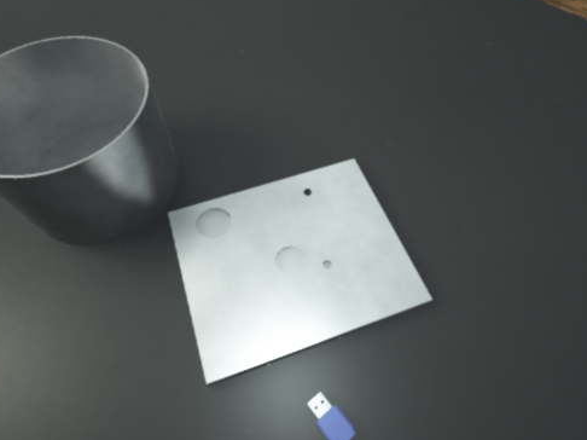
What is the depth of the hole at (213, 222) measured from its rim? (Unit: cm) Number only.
0.5

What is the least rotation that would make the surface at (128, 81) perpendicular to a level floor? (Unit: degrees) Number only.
1

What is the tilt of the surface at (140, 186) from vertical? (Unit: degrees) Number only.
1

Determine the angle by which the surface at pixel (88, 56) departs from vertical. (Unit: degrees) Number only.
0

